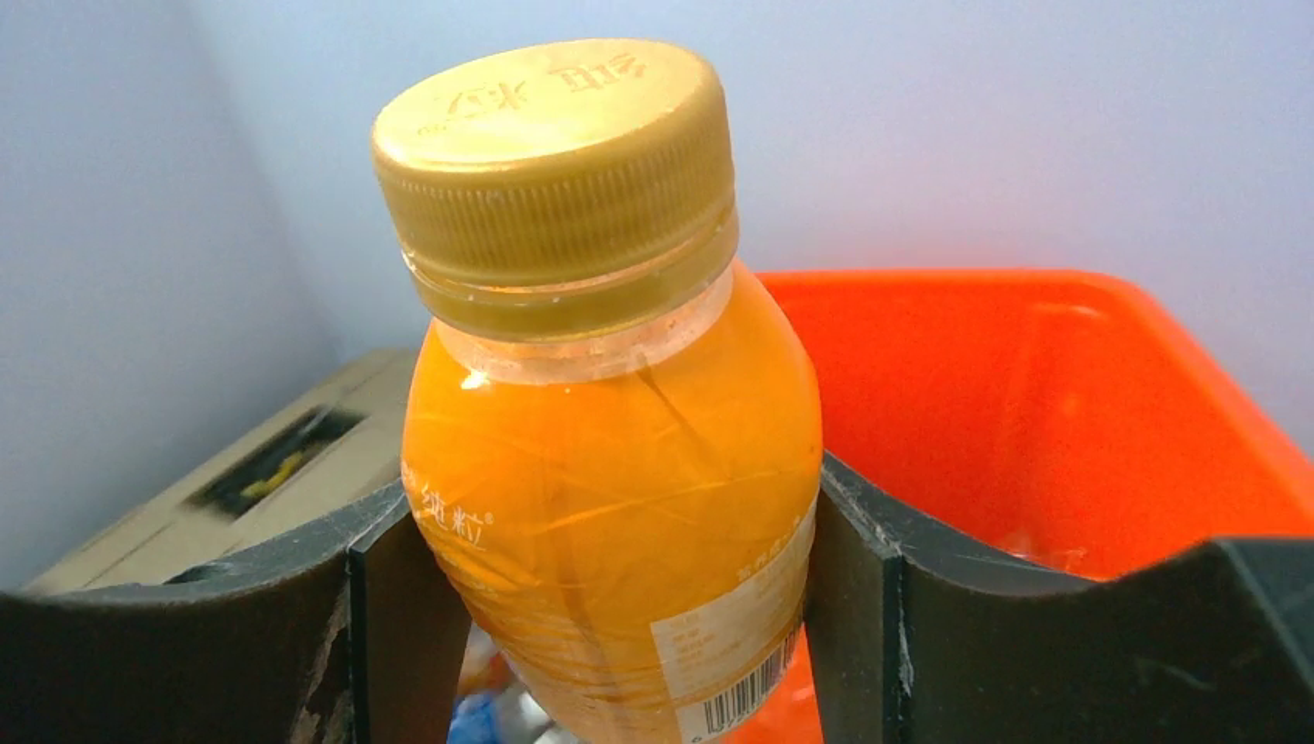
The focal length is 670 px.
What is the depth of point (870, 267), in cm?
57.8
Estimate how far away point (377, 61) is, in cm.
66.7
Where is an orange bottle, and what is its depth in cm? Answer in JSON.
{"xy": [614, 434], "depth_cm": 8.0}
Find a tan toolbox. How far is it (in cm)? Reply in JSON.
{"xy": [312, 458], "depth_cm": 64.6}
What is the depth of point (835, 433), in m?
0.557
